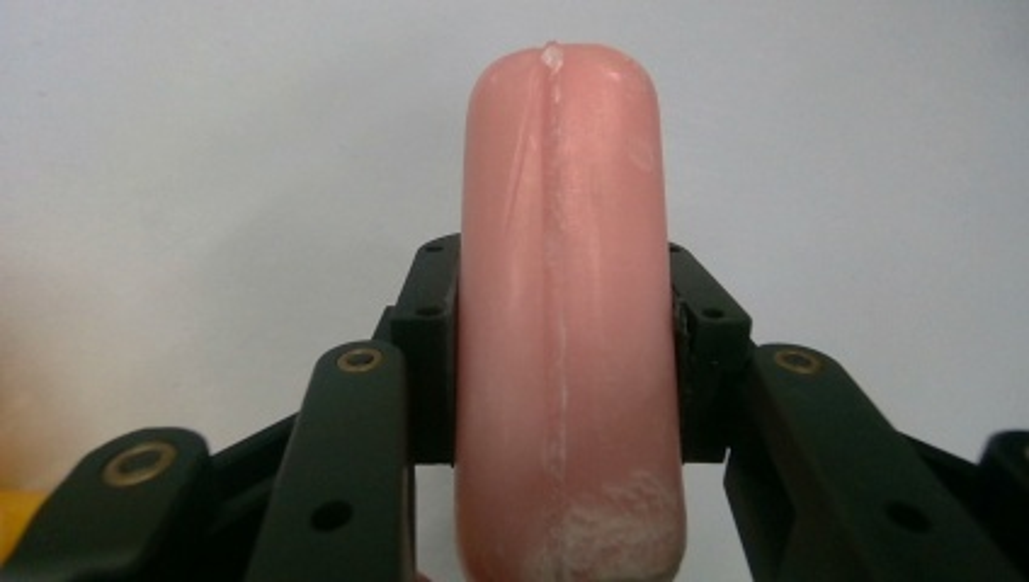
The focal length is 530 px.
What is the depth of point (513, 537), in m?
0.07
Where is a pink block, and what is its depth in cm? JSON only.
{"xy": [569, 469], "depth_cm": 7.3}
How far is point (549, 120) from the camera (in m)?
0.09
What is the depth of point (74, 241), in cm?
17.2
